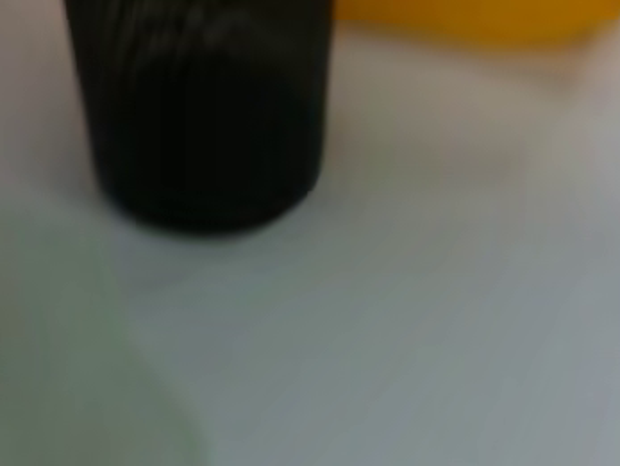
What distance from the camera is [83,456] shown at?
0.896ft

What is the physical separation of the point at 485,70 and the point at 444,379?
13.2 centimetres

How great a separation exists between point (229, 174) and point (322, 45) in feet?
0.16

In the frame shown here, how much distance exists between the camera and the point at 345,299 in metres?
0.34

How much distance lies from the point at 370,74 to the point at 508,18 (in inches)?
2.00

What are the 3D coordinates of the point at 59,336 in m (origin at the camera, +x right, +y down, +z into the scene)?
(-0.064, 0.027, 0.277)

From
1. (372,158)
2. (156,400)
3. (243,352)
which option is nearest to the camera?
(156,400)

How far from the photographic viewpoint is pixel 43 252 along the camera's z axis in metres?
0.28

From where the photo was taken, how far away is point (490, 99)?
395 millimetres

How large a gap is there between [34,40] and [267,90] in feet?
0.45

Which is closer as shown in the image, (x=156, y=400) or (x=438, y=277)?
(x=156, y=400)

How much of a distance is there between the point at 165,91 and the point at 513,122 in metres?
0.14

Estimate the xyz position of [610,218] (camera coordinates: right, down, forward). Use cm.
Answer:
(9.7, -0.4, 36.2)

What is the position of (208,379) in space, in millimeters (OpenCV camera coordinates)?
(-30, 44, 320)

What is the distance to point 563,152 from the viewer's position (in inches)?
14.94

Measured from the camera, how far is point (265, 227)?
1.169ft

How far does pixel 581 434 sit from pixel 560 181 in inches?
3.74

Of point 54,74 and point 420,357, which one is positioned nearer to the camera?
point 420,357

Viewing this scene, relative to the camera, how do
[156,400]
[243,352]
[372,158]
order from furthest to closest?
[372,158] → [243,352] → [156,400]

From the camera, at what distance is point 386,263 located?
1.143ft

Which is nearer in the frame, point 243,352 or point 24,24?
point 243,352

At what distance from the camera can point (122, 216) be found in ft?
1.17

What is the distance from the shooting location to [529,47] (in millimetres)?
411
